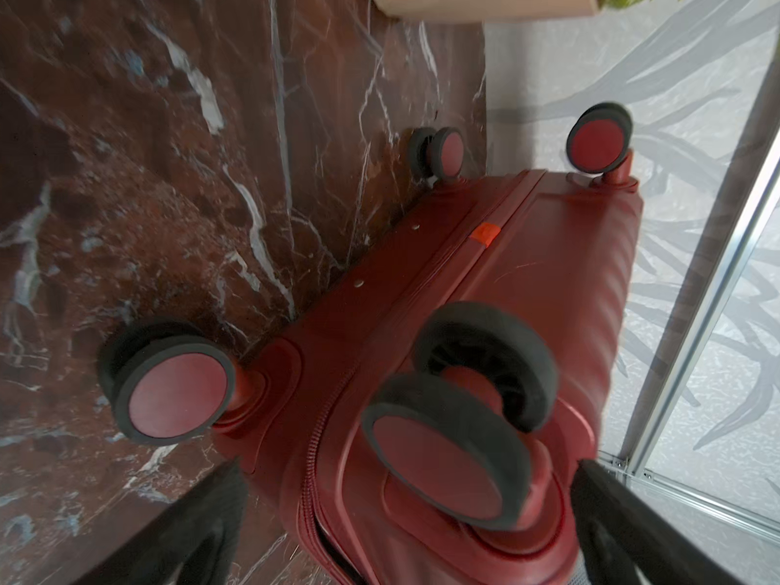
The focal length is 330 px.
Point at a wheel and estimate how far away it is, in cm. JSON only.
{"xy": [471, 336], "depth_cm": 11.5}
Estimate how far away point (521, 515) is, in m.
0.099
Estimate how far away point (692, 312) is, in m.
0.591
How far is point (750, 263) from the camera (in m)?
0.507
